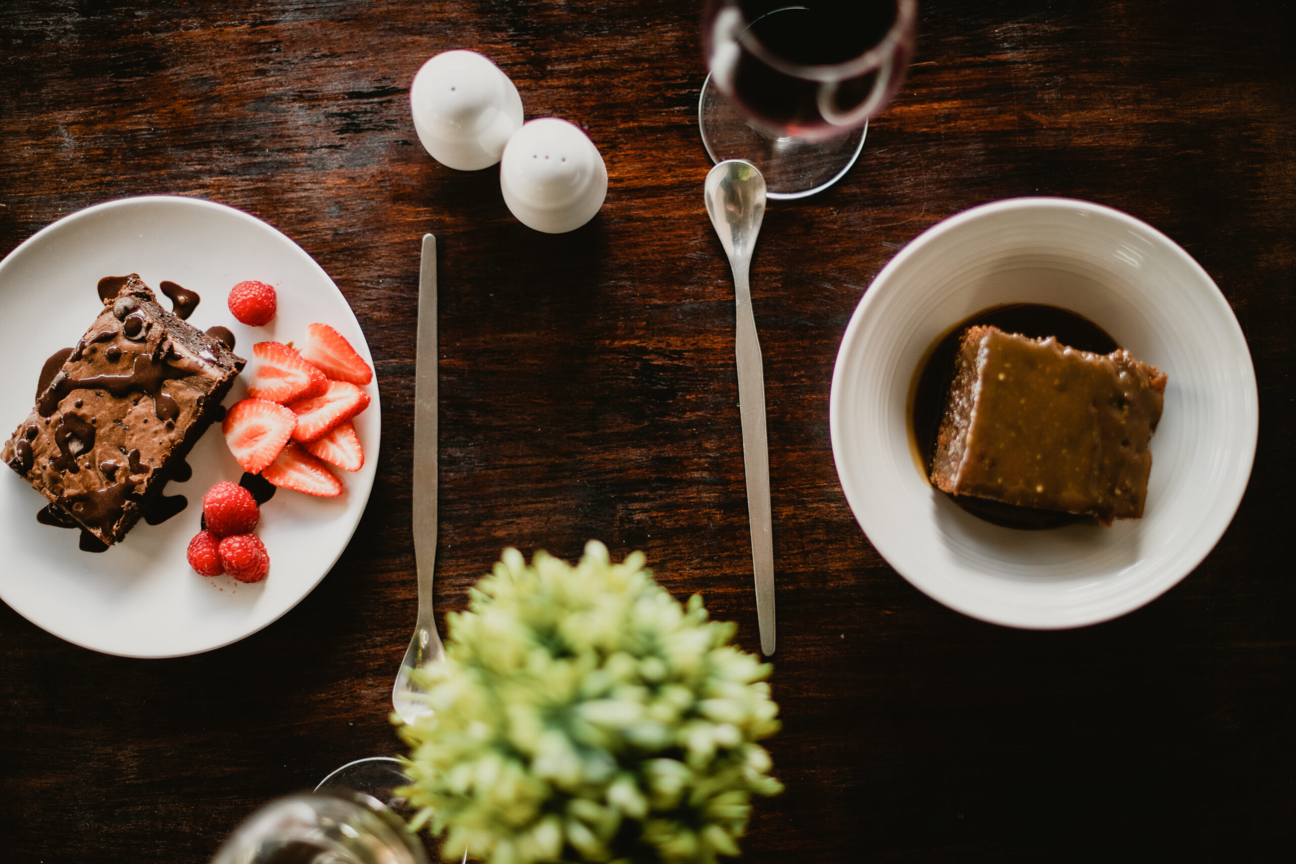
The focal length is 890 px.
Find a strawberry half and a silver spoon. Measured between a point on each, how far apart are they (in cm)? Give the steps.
Strawberry half: at (328, 409), depth: about 36.6 cm
Silver spoon: at (739, 245), depth: about 37.4 cm
Difference in the image plane: about 18.4 cm
Depth difference = 37.4 - 36.6 = 0.8 cm
Straight-line distance = sqrt(difference in the image plane^2 + depth difference^2) = sqrt(18.4^2 + 0.8^2) = 18.4 cm
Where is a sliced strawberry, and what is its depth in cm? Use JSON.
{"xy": [283, 374], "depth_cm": 37.1}
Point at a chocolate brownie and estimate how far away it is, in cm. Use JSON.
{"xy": [1049, 426], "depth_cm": 33.9}
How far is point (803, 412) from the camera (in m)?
0.38
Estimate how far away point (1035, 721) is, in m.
0.39
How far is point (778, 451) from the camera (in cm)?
38.1
